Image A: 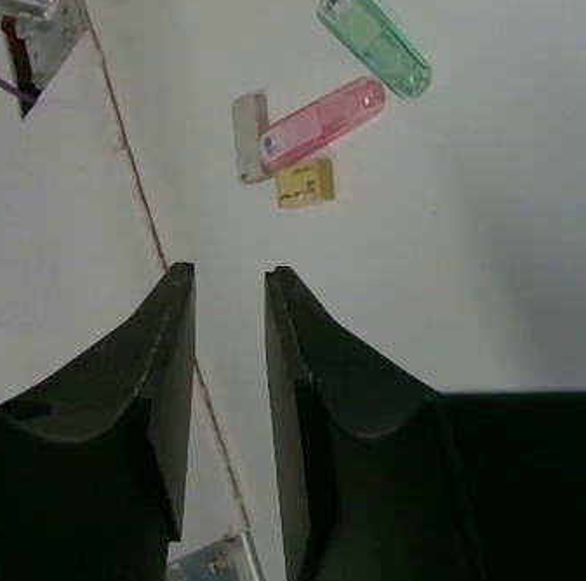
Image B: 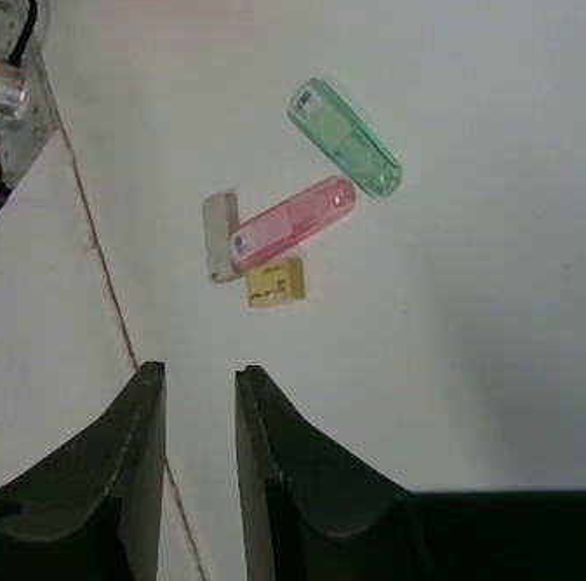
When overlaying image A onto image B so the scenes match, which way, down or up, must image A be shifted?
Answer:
down
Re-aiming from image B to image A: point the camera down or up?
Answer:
down
